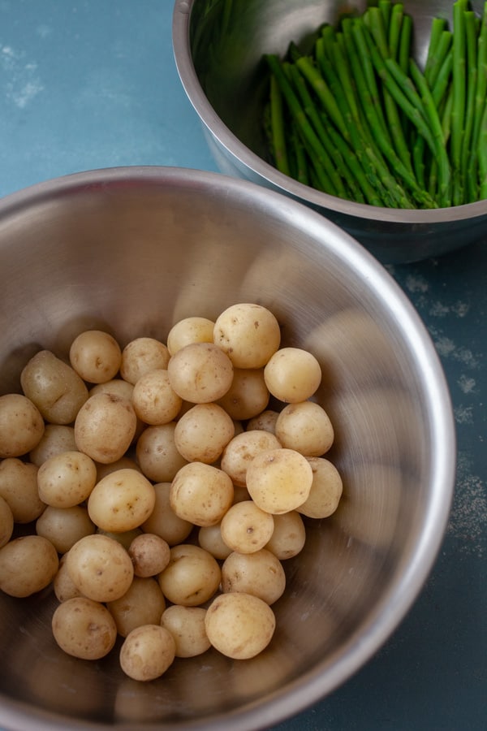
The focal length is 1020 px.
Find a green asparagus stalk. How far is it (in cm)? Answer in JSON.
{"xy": [278, 127], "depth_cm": 70.2}
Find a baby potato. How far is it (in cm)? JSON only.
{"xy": [53, 387], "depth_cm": 55.3}
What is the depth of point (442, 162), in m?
0.675
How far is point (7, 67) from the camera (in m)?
0.753
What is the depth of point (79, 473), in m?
0.521
